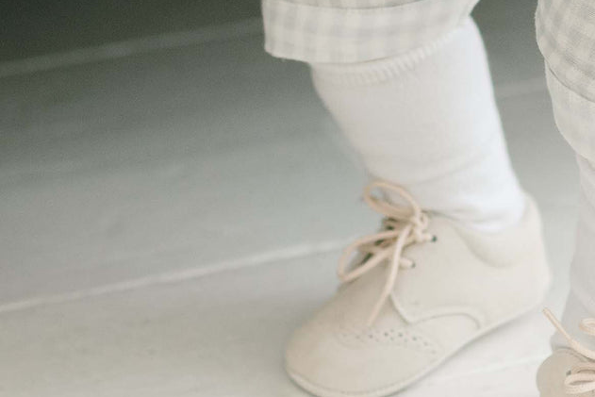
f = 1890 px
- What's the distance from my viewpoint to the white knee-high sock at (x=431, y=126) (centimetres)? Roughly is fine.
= 82
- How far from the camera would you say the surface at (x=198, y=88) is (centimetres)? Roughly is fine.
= 108
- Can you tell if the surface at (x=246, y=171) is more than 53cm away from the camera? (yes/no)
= yes
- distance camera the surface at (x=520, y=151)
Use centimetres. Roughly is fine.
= 99
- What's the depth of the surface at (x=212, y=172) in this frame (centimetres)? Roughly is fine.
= 98
